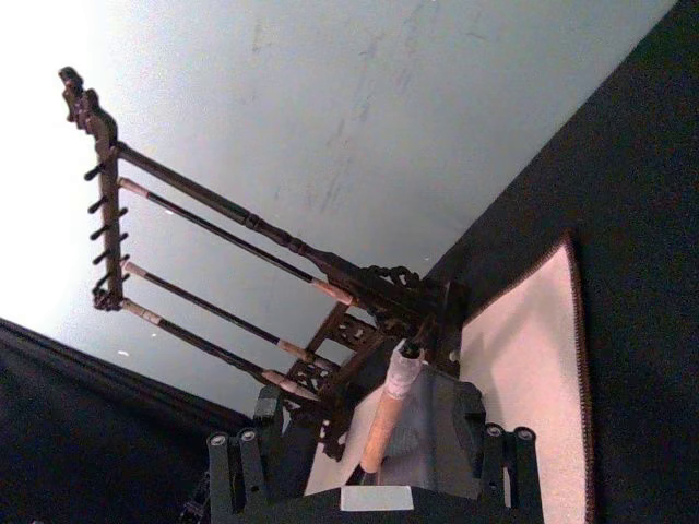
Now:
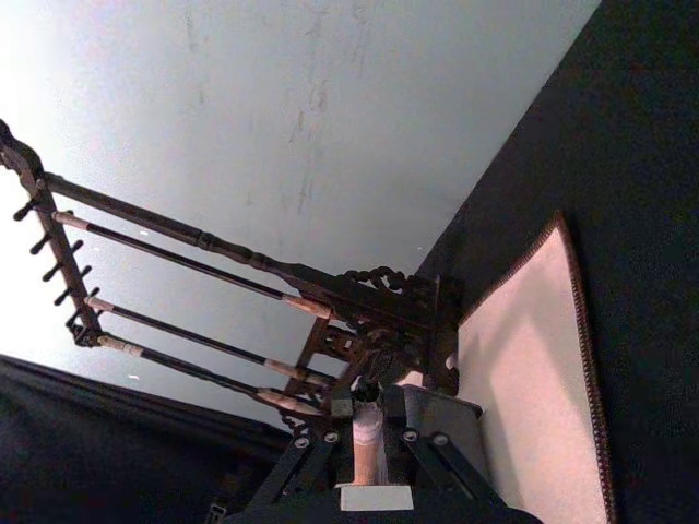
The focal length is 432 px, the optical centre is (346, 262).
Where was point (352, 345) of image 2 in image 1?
[363, 335]
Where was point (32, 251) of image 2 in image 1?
[89, 210]
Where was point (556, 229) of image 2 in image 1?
[562, 247]
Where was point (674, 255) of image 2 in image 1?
[657, 271]
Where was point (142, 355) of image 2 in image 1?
[160, 323]
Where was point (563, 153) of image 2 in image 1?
[573, 186]
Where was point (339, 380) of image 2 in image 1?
[342, 367]
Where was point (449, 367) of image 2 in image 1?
[452, 360]
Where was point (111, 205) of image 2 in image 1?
[172, 178]
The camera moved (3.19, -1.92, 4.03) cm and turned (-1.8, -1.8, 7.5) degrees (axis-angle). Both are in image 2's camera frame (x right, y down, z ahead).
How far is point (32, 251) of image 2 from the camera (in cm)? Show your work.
Match in image 1: (89, 210)
Lens distortion: small
Corrected for the turn = (89, 210) rotated by (1.8, 1.8, -7.5) degrees = (101, 230)
Parallax in x = 101 - 32 = 69 px
Pixels from centre = 101 - 346 = -245 px
Depth = (focal length * move right - pixels from centre * move ahead) / parallax = (432 * 3.19 - (-245) * 4.03) / 69 = (1378.08 - (-987.35)) / 69 = 2365.43 / 69 = 34.3 cm
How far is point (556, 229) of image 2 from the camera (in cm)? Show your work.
Match in image 1: (562, 247)
Lens distortion: small
Corrected for the turn = (562, 247) rotated by (1.8, 1.8, -7.5) degrees = (575, 204)
Parallax in y = 204 - 229 = -25 px
Pixels from centre = 204 - 262 = -58 px
Depth = (focal length * move down - pixels from centre * move ahead) / parallax = (432 * (-1.92) - (-58) * 4.03) / (-25) = (-829.44 - (-233.74)) / (-25) = -595.7 / (-25) = 23.8 cm
